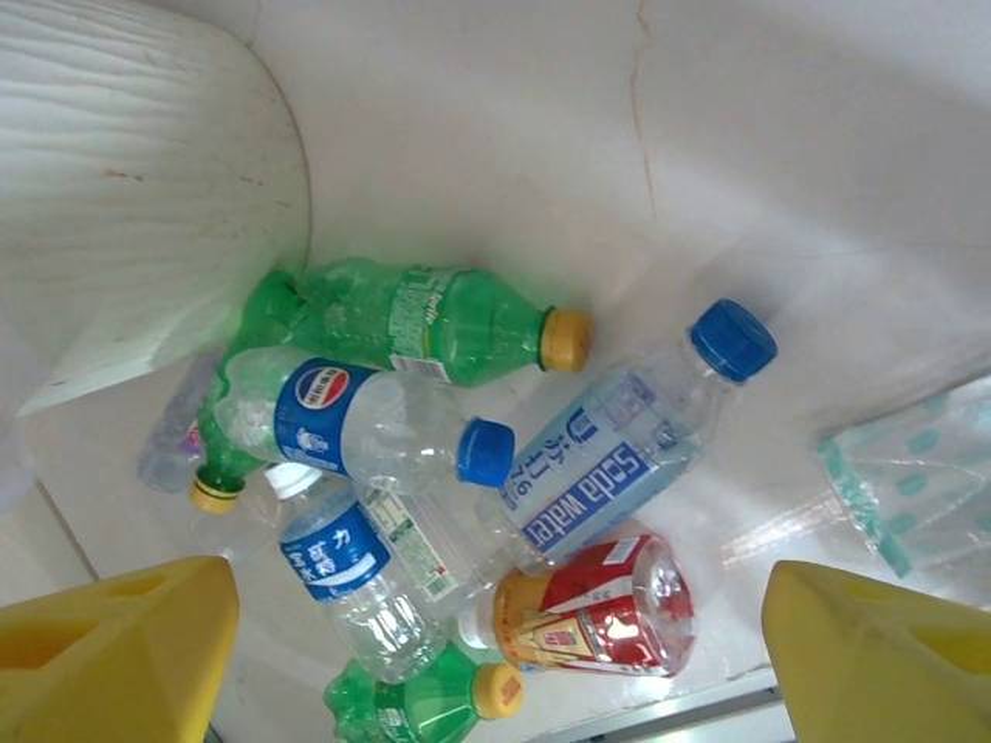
Q1. Starting above the green bottle at column 417, row 318, does the gripper need to move left in the image to reach the red-orange labelled bottle at column 596, row 613?
A1. no

Q2. If the red-orange labelled bottle at column 596, row 613 and the green bottle at column 417, row 318 traded places in a tray, with the red-orange labelled bottle at column 596, row 613 moving to where the green bottle at column 417, row 318 is, which way in the image would the red-orange labelled bottle at column 596, row 613 move, left or right?
A2. left

Q3. If pixel rows were numbered from the bottom of the photo upward, which of the red-orange labelled bottle at column 596, row 613 or the green bottle at column 417, row 318 would sit on a higher-numbered row?
A3. the green bottle

